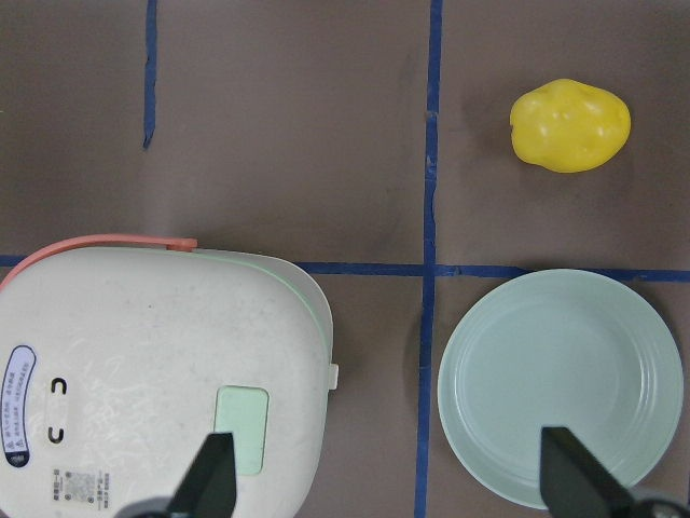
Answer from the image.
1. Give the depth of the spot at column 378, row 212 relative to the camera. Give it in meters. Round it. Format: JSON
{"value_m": 0.43}
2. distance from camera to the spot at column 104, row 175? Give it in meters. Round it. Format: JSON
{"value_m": 0.43}
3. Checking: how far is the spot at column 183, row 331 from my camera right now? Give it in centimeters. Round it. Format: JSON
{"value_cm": 25}
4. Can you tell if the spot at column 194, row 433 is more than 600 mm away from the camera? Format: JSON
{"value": false}
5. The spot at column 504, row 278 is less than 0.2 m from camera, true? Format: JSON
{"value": false}
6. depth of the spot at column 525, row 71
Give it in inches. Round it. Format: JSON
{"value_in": 17}
